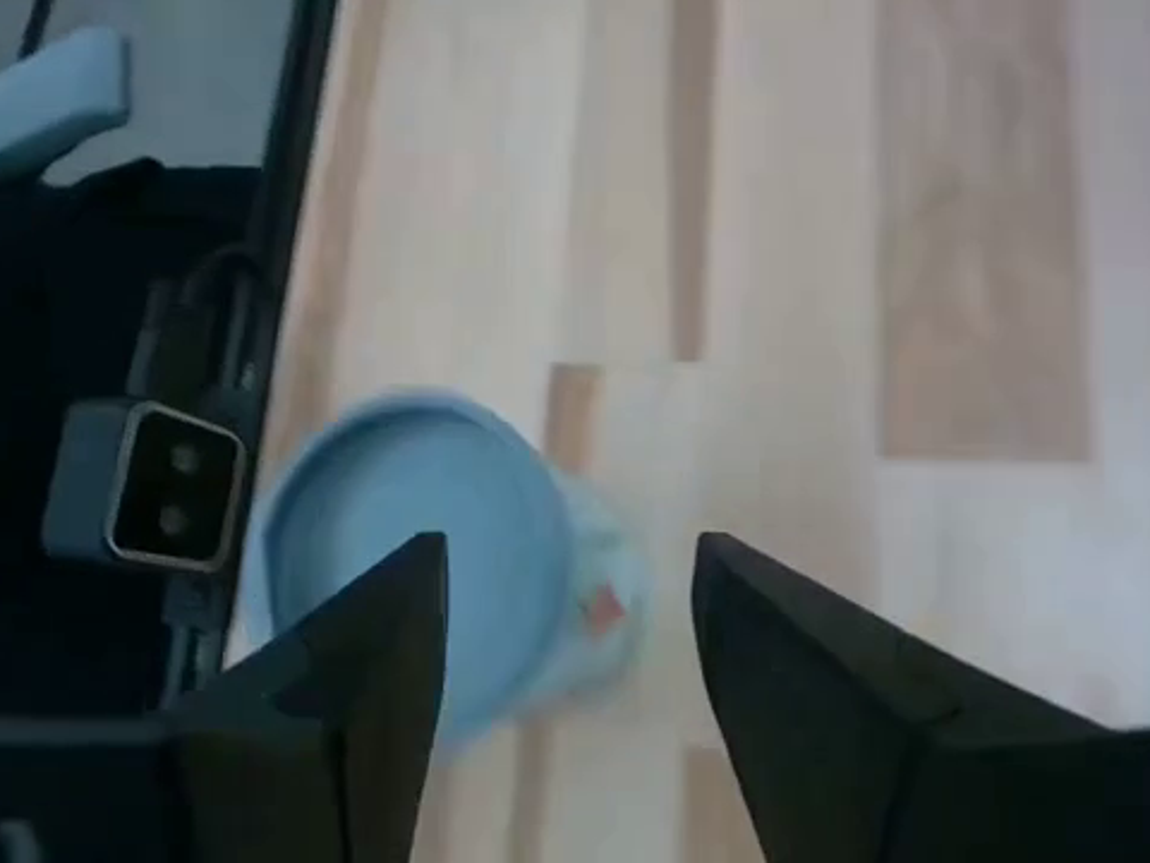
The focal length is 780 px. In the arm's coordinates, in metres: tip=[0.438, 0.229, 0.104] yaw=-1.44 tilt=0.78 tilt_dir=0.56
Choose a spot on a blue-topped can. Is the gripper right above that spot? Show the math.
Blue-topped can: pixel (497, 528)
Where the gripper would land: (698, 630)
Gap right in the picture: about -0.021 m
Gap up in the picture: about 0.012 m
Picture right, in the arm's axes = (cos(yaw), sin(yaw)) = (cos(-1.44), sin(-1.44)) = (0.130, -0.991)
Picture up, in the arm's axes = (-sin(yaw), cos(yaw)) = (0.991, 0.130)
Move = gap right * picture right + gap up * picture up = -0.021 * (0.130, -0.991) + 0.012 * (0.991, 0.130) = (0.009, 0.022) m
Target = tip + move = (0.438, 0.229) + (0.009, 0.022) = (0.447, 0.251) m
Length of the move = sqrt(0.009^2 + 0.022^2) = 0.024 m
Lined up (within 0.02 m)? 0.024 >= 0.02, so no
